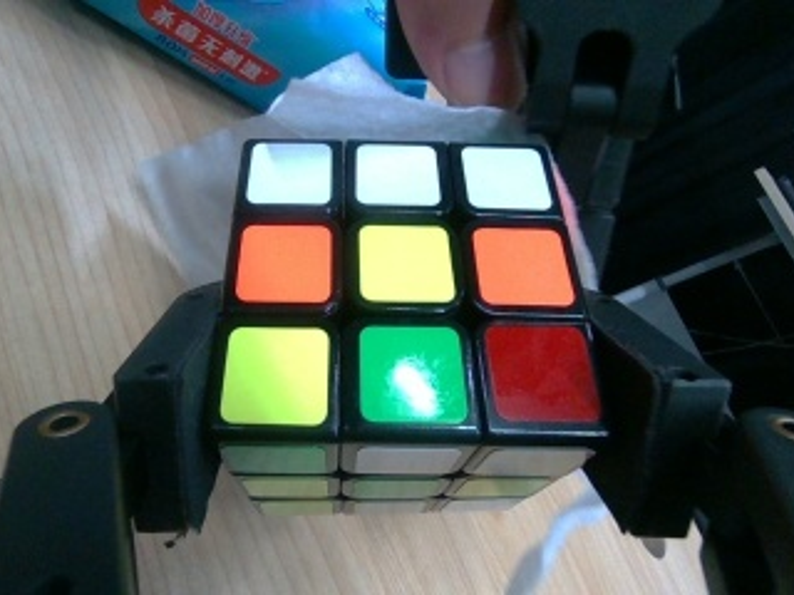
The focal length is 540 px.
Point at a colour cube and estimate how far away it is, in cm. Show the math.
Position in the image: (405, 397)
Endpoints: (219, 328), (589, 328)
Size in pixels = 589 - 219 = 370 px
Actual size ~ 5.5 cm
Distance = focal length * actual size / size in pixels = 540 * 5.5 / 370 = 8.0 cm
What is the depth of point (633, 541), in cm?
33.8
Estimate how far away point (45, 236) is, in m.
0.161
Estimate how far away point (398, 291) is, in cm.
8.2
